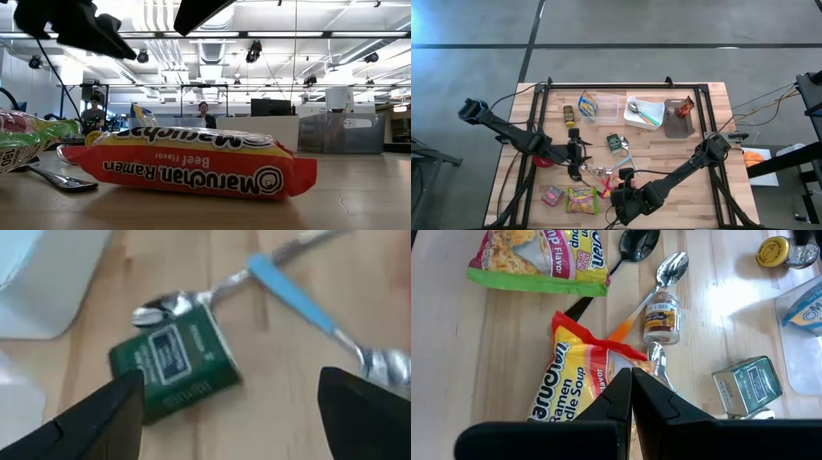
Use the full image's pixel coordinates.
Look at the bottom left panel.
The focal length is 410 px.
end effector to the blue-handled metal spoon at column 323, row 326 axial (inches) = 6.4
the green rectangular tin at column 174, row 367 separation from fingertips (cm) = 16.3
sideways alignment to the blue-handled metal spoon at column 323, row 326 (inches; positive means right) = +3.1
